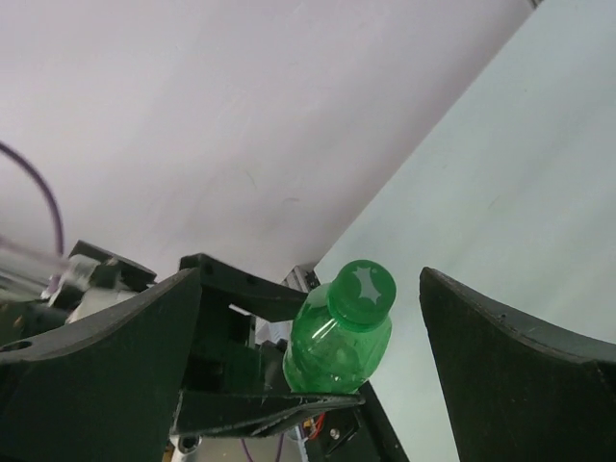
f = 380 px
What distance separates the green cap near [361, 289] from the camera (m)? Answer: 0.179m
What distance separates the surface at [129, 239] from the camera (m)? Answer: 0.746m
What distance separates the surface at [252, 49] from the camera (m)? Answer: 0.646m
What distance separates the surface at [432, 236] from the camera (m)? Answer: 0.607m
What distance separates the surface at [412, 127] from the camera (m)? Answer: 0.795m
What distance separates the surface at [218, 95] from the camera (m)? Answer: 0.666m
